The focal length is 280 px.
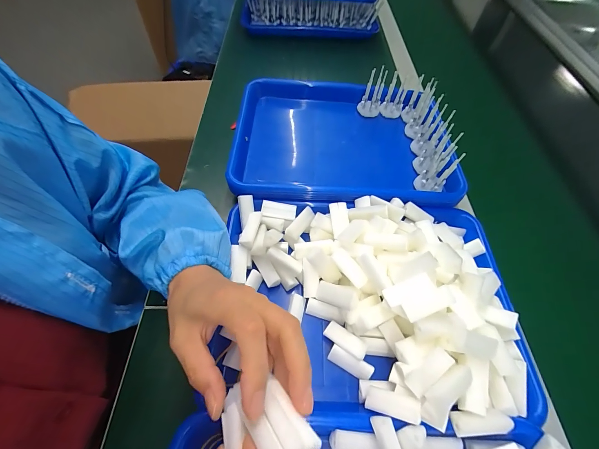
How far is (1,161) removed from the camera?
0.588 ft

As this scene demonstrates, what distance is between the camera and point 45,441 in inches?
7.84

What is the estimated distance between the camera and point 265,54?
691 millimetres

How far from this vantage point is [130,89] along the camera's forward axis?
78.6 cm

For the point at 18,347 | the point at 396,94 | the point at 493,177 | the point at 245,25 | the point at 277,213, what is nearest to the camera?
the point at 18,347

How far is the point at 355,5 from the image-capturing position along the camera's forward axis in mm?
656

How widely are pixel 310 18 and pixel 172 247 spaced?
661 millimetres

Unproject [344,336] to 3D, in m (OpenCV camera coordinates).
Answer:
(0.047, 0.117, 0.293)

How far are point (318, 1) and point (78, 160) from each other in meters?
0.600

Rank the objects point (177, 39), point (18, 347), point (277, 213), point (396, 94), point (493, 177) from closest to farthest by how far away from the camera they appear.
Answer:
point (18, 347) → point (277, 213) → point (396, 94) → point (177, 39) → point (493, 177)

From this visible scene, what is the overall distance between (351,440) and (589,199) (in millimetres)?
1876

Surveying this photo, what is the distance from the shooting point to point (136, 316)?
318 mm

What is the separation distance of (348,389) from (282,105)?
1.471ft

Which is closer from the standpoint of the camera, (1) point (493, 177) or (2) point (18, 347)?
(2) point (18, 347)

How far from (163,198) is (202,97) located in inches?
22.84

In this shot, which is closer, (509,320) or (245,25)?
(509,320)

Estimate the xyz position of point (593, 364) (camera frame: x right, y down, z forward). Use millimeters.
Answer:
(590, 281, 562)

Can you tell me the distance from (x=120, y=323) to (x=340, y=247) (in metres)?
0.243

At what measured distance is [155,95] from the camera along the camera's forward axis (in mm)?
797

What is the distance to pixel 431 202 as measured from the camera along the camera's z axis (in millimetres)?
376

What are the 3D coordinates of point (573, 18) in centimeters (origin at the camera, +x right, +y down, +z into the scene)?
(99.1, -74.6, 101.5)

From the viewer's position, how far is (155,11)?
44.86 inches

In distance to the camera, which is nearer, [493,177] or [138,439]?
[138,439]
